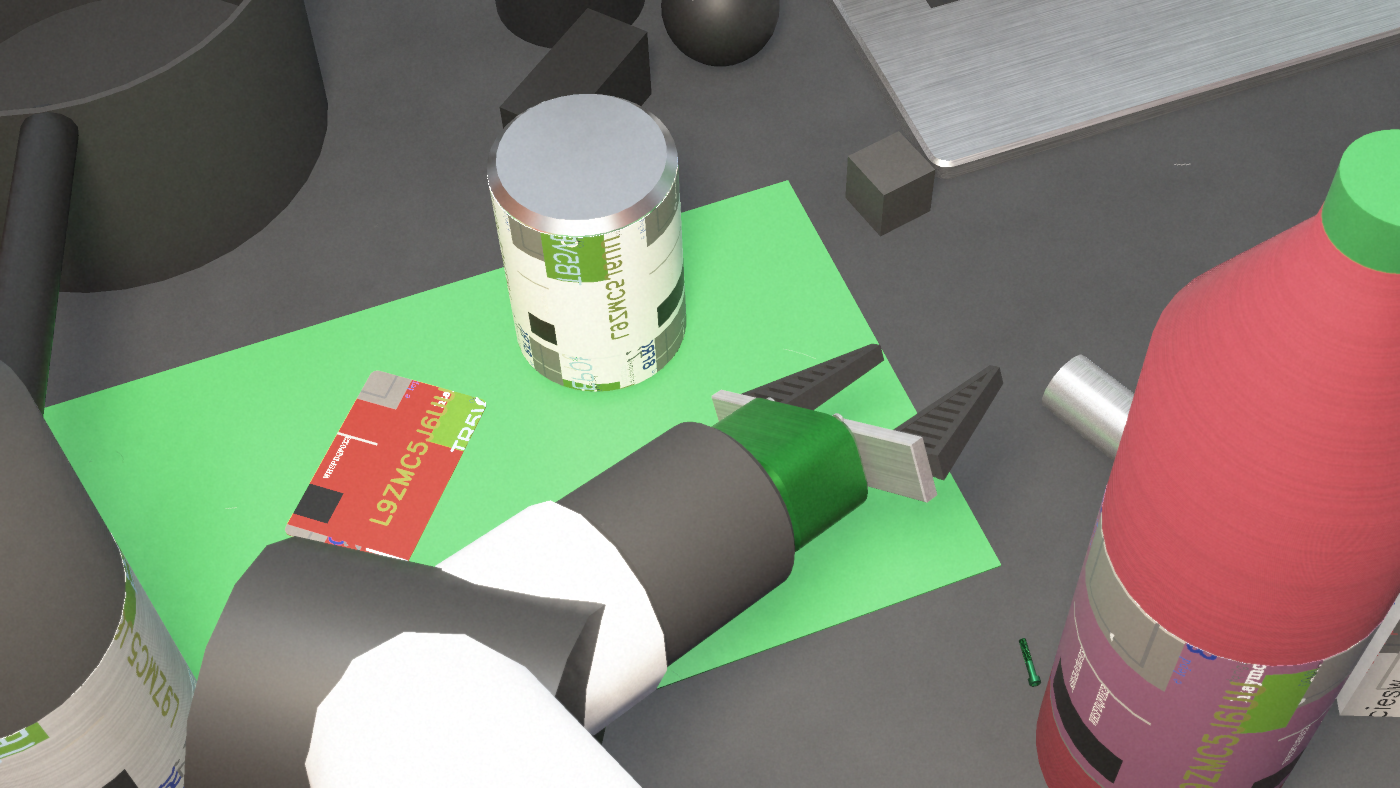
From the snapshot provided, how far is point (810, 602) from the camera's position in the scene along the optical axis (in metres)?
0.693

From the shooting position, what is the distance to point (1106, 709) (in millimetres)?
569

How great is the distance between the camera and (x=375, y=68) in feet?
2.857

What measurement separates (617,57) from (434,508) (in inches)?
9.13

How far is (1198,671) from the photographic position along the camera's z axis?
51.6 centimetres

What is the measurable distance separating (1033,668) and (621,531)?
21.1 cm

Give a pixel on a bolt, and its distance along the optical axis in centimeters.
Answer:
(1030,667), 67.1 centimeters

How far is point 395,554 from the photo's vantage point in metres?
0.709

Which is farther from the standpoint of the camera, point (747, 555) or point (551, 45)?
point (551, 45)

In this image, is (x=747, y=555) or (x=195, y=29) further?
(x=195, y=29)

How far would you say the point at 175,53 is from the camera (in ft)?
2.871

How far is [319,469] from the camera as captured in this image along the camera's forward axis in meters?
0.734

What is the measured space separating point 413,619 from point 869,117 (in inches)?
17.00

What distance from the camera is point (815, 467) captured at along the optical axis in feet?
1.878

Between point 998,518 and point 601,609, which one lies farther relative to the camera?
point 998,518

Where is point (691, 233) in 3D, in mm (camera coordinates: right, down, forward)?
(-4, -73, 803)

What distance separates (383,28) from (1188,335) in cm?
54.2

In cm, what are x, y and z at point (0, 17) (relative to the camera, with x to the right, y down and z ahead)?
(-34.4, -18.5, 87.4)

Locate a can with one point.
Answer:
(591,240)
